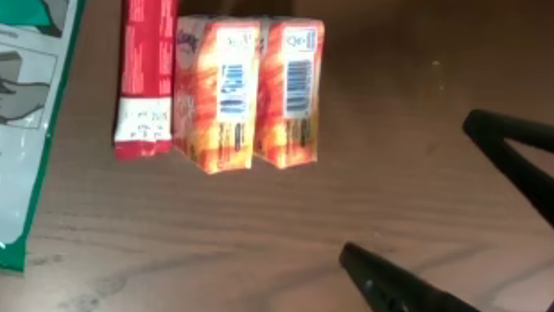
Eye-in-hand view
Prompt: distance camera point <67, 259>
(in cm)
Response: I'd estimate 31.7 cm.

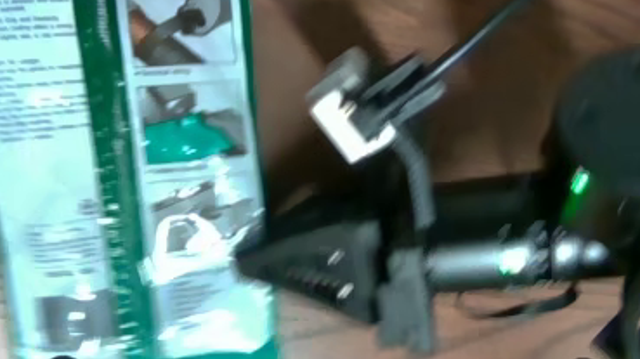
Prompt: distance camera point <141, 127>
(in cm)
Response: I'd estimate 27.8 cm.

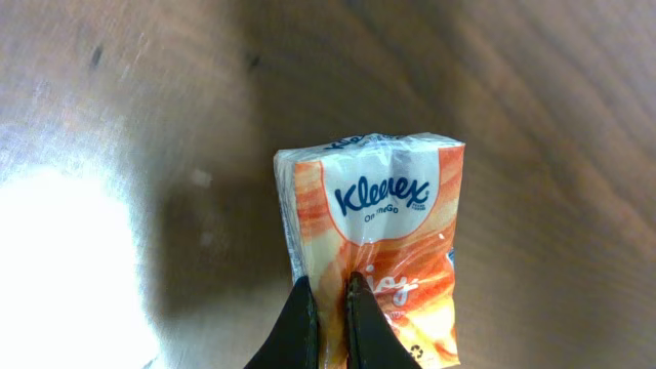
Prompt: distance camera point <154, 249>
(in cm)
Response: I'd estimate 9.1 cm.

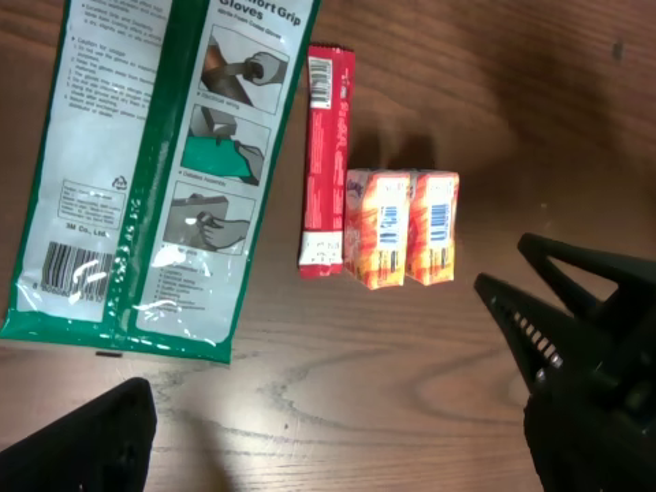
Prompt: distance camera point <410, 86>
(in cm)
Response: I'd estimate 32.0 cm.

